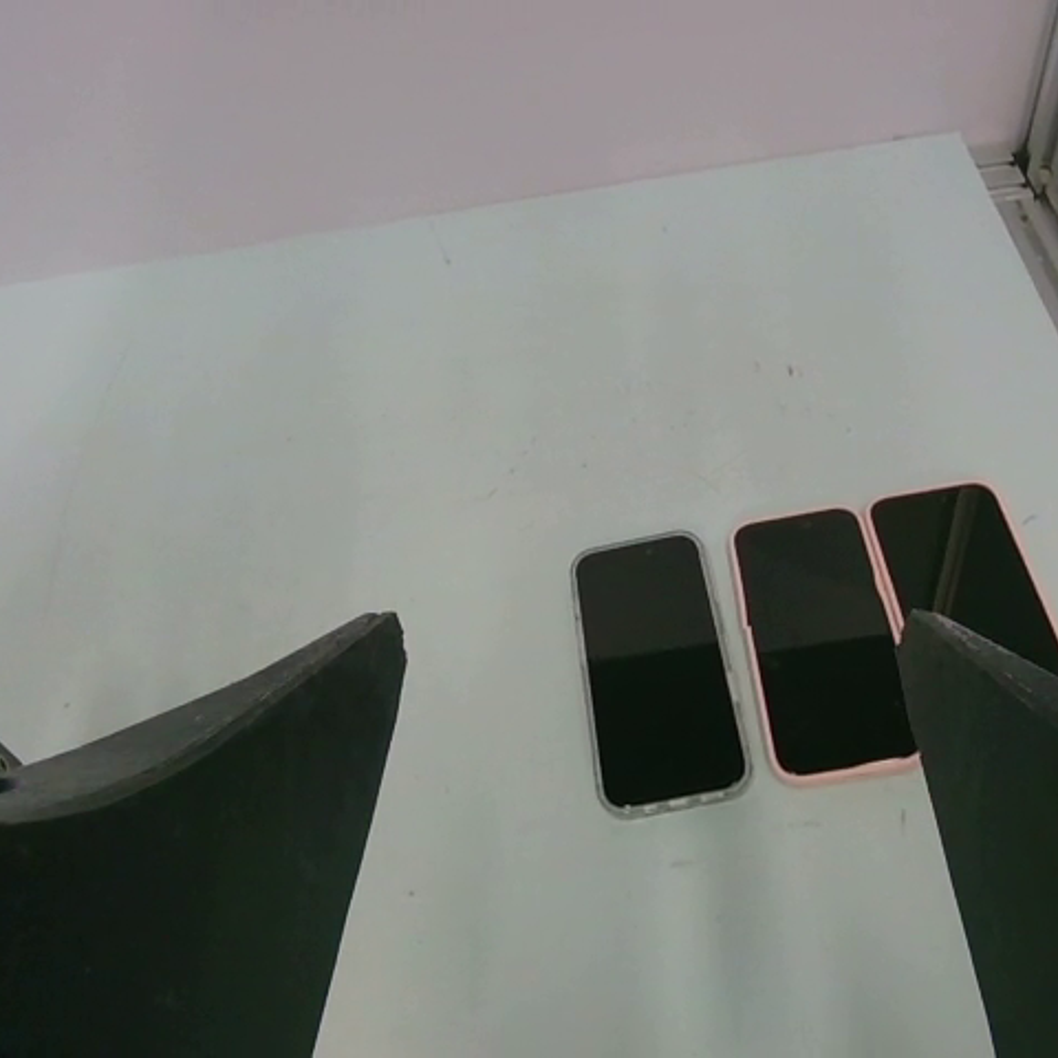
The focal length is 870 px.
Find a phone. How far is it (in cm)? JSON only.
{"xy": [668, 739], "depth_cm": 42.4}
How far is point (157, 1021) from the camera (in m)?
0.080
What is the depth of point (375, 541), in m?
0.521
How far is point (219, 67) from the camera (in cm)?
59.0
